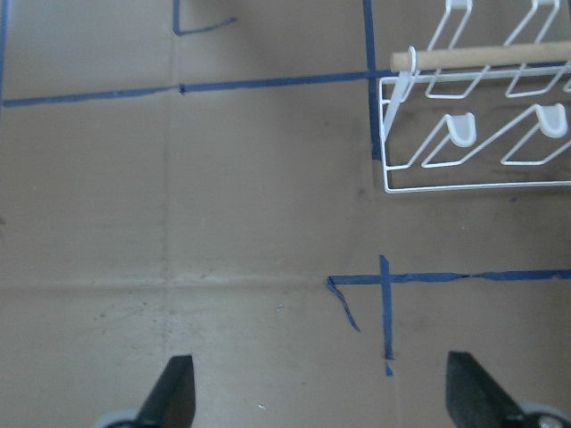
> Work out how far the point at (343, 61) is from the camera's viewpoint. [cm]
~49.8 cm
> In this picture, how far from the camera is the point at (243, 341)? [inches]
~18.3 in
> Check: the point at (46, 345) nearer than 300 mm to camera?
nope
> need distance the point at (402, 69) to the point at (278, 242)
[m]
~0.238 m
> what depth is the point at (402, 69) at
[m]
~0.309 m
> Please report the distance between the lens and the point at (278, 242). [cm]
~47.5 cm
